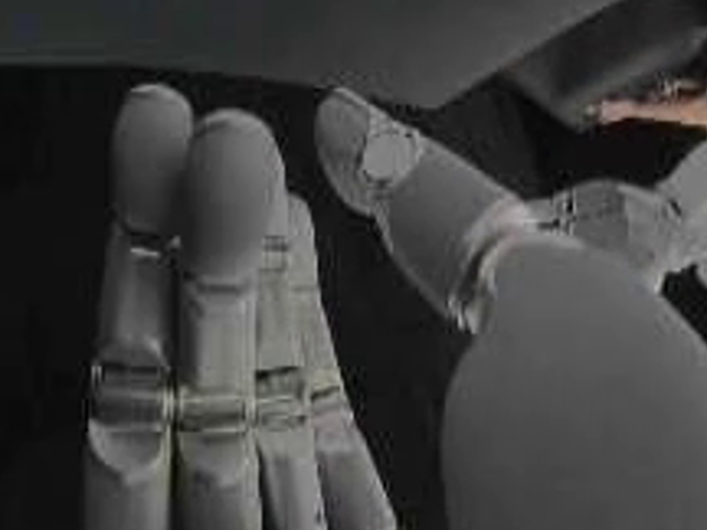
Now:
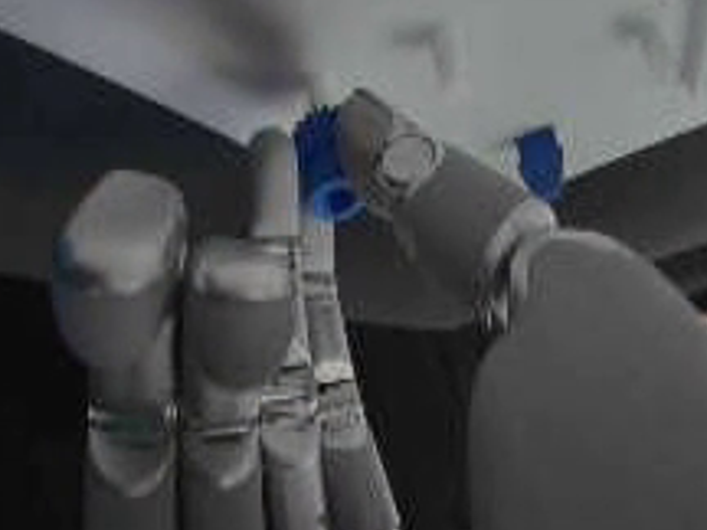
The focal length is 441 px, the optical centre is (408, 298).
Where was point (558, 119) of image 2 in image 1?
out of view
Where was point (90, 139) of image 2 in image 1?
out of view
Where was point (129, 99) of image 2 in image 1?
out of view
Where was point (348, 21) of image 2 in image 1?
out of view
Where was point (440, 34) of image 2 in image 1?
out of view
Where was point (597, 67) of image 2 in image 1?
out of view
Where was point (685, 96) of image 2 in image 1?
out of view
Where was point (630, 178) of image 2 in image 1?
out of view
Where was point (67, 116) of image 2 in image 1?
out of view
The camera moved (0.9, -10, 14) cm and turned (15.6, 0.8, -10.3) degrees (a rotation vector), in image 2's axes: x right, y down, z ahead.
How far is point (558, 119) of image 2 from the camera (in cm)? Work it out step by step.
Same point in image 1: out of view, so can't triangulate
Estimated depth ≈ 18.0 cm
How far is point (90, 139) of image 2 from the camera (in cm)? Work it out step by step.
Same point in image 1: out of view, so can't triangulate
Estimated depth ≈ 12.5 cm
